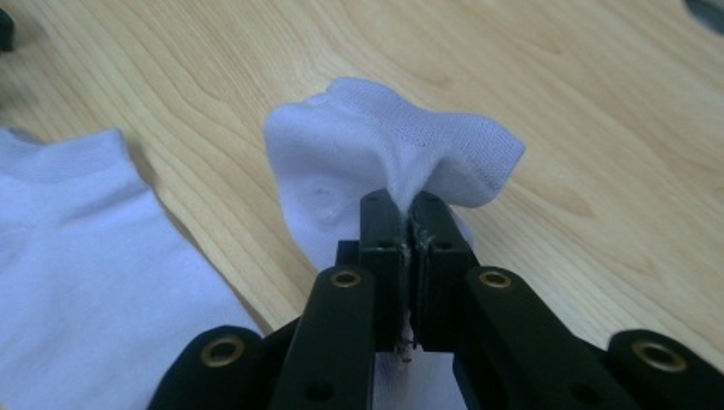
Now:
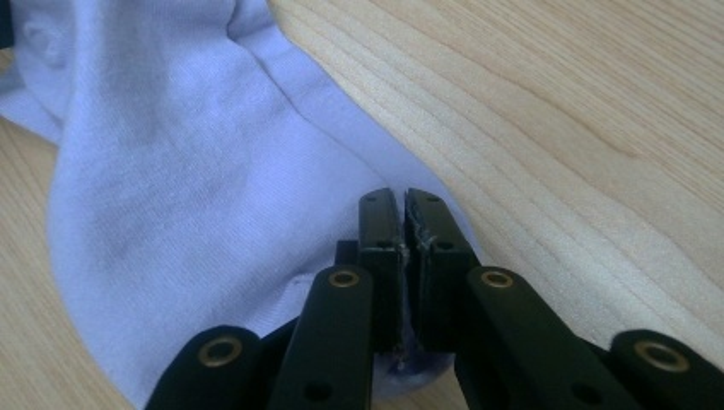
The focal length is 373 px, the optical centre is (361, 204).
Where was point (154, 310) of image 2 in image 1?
out of view
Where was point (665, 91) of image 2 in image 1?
hidden
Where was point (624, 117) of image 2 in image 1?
hidden
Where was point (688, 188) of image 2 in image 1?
hidden
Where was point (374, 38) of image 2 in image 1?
[256, 222]
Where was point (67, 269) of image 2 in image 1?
out of view
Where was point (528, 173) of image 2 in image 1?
hidden
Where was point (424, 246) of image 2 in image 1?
on the gripper
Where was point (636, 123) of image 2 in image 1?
hidden
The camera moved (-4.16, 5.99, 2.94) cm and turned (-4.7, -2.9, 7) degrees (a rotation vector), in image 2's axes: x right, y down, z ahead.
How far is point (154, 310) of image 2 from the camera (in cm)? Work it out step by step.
In image 1: out of view, so can't triangulate
Depth ~ 9.1 cm
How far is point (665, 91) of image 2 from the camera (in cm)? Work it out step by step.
In image 1: hidden, so can't triangulate
Depth ~ 12.4 cm
